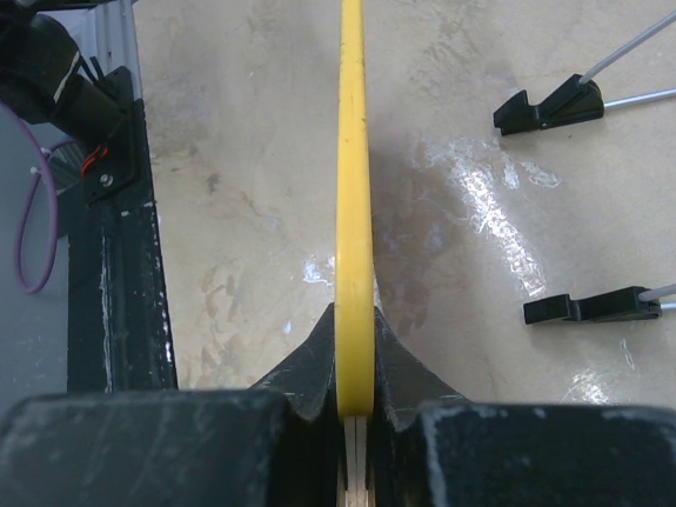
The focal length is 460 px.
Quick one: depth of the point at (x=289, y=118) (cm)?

45.4 cm

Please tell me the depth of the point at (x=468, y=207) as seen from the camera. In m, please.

0.337 m

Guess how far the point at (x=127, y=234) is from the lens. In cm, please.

48.0 cm

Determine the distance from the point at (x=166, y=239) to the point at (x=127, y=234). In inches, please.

2.0 in

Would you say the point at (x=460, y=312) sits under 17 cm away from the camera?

No

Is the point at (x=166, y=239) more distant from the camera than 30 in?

No

